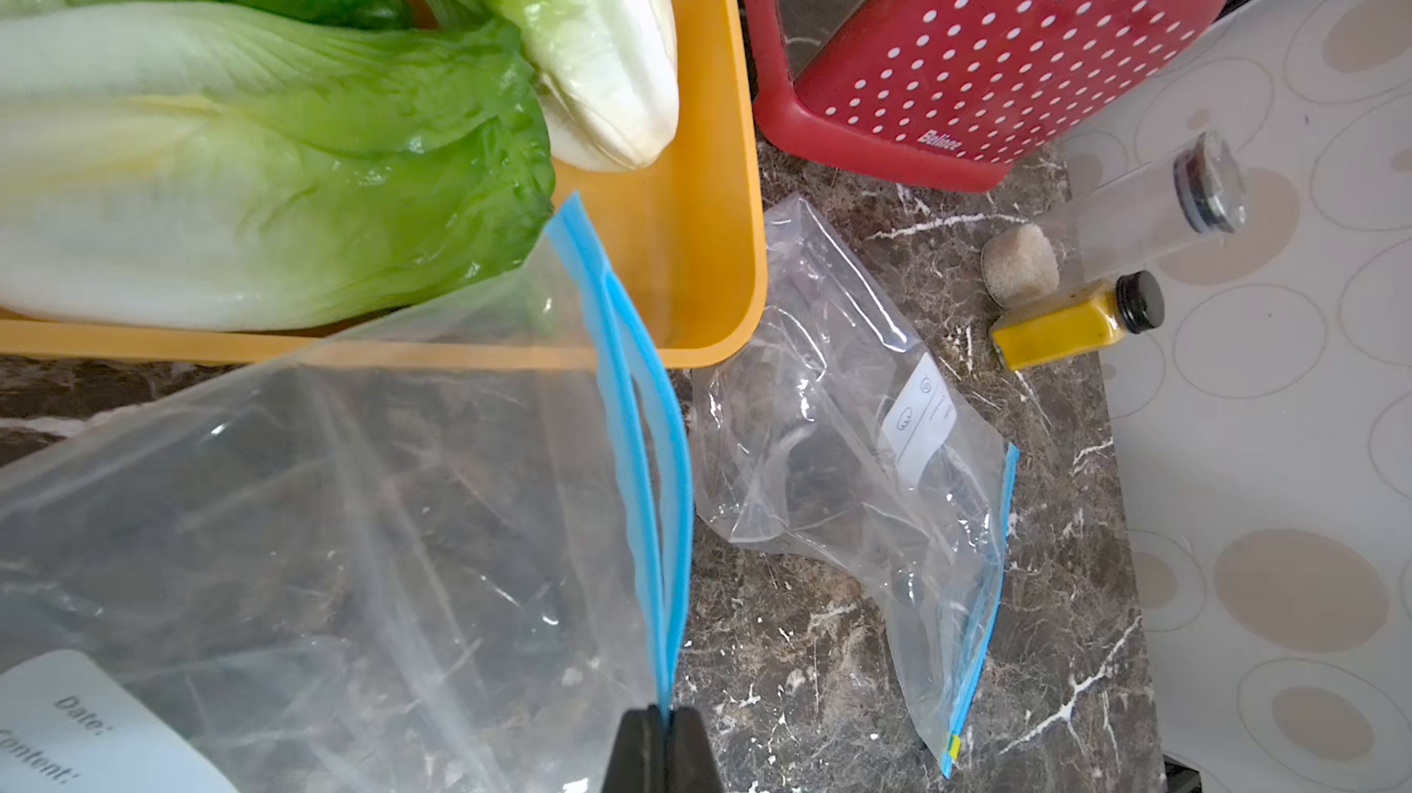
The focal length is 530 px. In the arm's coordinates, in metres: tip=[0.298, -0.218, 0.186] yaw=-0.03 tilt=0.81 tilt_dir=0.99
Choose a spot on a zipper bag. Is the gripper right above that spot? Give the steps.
Zipper bag: at (318, 541)
Where the gripper would land: (479, 624)
Offset right in the picture ≈ -0.067 m
Offset up in the picture ≈ 0.035 m
Picture right, in the arm's axes = (cos(yaw), sin(yaw)) = (cos(-0.03), sin(-0.03)) = (1.000, -0.030)
Picture up, in the arm's axes = (-sin(yaw), cos(yaw)) = (0.030, 1.000)
Move = offset right · picture right + offset up · picture up = -0.067 · (1.000, -0.030) + 0.035 · (0.030, 1.000) = (-0.066, 0.037) m
Target = tip + move = (0.298, -0.218) + (-0.066, 0.037) = (0.232, -0.181) m
Distance to move = √((-0.066)² + 0.037²) = 0.076 m
Lined up (within 0.02 m)? 0.076 ≥ 0.02, so no
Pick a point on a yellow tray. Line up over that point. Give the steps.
Yellow tray: at (713, 214)
Where the gripper would land: (479, 624)
Offset right in the picture ≈ 0.103 m
Offset up in the picture ≈ 0.199 m
Picture right, in the arm's axes = (cos(yaw), sin(yaw)) = (cos(-0.03), sin(-0.03)) = (1.000, -0.030)
Picture up, in the arm's axes = (-sin(yaw), cos(yaw)) = (0.030, 1.000)
Move = offset right · picture right + offset up · picture up = 0.103 · (1.000, -0.030) + 0.199 · (0.030, 1.000) = (0.109, 0.196) m
Target = tip + move = (0.298, -0.218) + (0.109, 0.196) = (0.407, -0.022) m
Distance to move = √(0.109² + 0.196²) = 0.224 m
Lined up before moving (within 0.02 m)? 0.224 ≥ 0.02, so no
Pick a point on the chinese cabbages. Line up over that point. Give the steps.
Chinese cabbages: at (236, 174)
Where the gripper would land: (479, 624)
Offset right in the picture ≈ -0.090 m
Offset up in the picture ≈ 0.129 m
Picture right, in the arm's axes = (cos(yaw), sin(yaw)) = (cos(-0.03), sin(-0.03)) = (1.000, -0.030)
Picture up, in the arm's axes = (-sin(yaw), cos(yaw)) = (0.030, 1.000)
Move = offset right · picture right + offset up · picture up = -0.090 · (1.000, -0.030) + 0.129 · (0.030, 1.000) = (-0.086, 0.132) m
Target = tip + move = (0.298, -0.218) + (-0.086, 0.132) = (0.212, -0.086) m
Distance to move = √((-0.086)² + 0.132²) = 0.158 m
Lined up before moving (within 0.02 m)? 0.158 ≥ 0.02, so no
